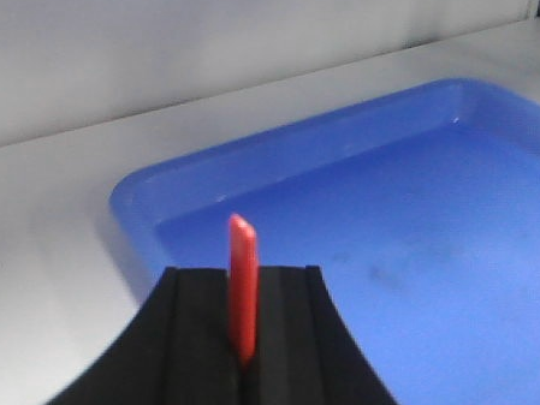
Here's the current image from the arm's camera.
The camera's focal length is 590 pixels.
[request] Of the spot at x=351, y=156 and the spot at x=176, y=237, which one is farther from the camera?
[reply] The spot at x=351, y=156
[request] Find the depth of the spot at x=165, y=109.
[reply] 0.52 m
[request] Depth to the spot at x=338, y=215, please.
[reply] 0.39 m
